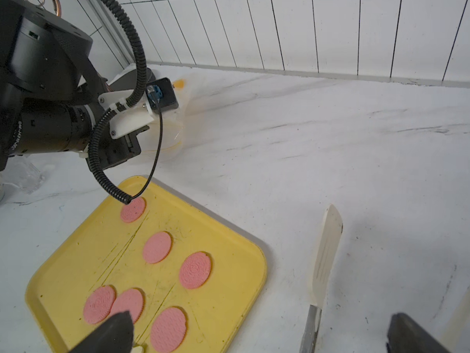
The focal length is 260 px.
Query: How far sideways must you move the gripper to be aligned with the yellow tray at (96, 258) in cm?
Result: Left by 23.9 cm
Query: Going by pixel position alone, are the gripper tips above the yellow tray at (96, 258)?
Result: No
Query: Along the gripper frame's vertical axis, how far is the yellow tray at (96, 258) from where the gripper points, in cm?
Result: Down by 17.9 cm
